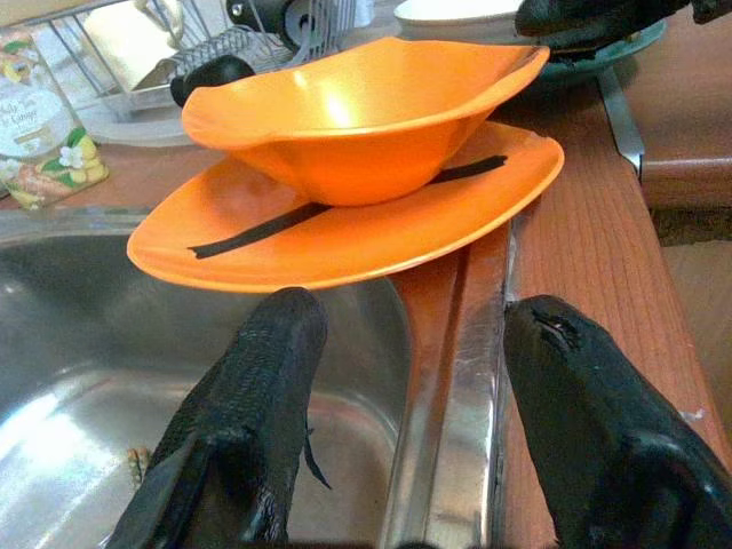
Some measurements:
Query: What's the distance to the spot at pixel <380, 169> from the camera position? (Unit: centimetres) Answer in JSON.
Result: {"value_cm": 21.3}
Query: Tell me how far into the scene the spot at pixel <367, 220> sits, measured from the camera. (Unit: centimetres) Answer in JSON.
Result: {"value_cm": 24.8}
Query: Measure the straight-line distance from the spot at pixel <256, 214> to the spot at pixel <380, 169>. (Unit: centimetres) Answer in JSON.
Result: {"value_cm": 9.1}
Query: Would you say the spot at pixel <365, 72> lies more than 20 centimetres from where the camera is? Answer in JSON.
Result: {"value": true}
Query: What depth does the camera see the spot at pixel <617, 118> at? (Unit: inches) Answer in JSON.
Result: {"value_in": 12.3}
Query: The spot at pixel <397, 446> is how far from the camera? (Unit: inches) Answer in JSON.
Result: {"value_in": 6.3}
